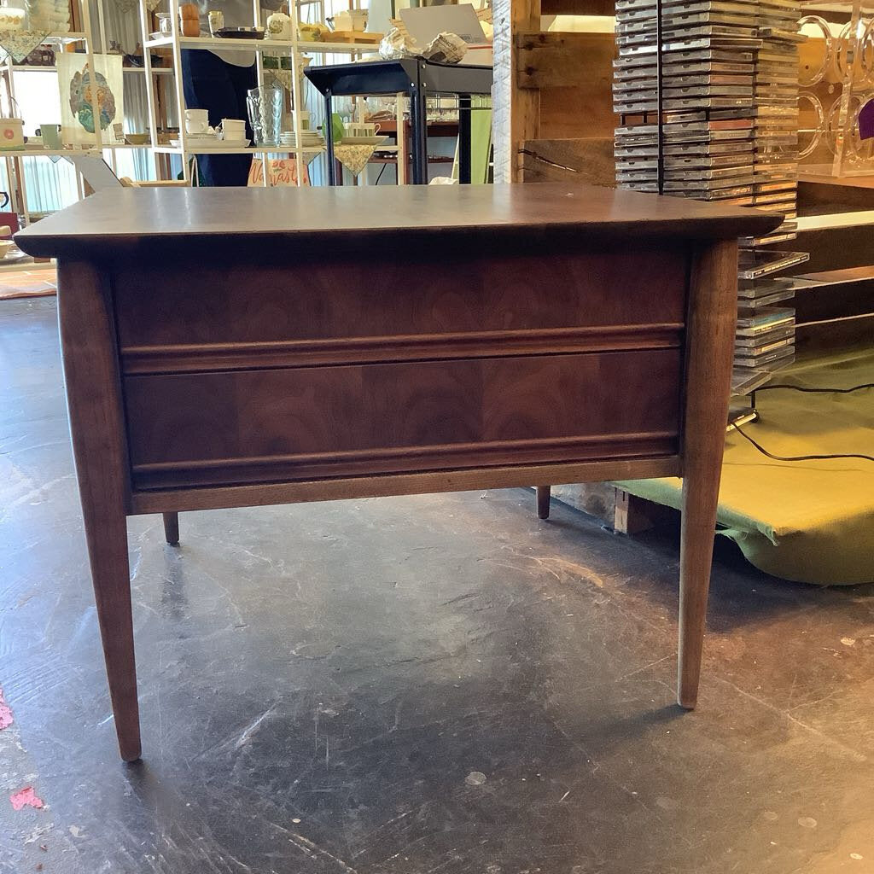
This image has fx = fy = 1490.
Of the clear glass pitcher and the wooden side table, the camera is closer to the wooden side table.
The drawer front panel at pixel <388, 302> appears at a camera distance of 1.4 metres.
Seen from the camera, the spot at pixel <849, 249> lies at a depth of 3.0 metres.
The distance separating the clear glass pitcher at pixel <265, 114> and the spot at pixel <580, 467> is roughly 3.4 metres.
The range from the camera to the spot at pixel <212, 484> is 1.5 metres.
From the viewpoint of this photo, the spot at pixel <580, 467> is 1.6 metres away.
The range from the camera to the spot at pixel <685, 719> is 1.6 metres.
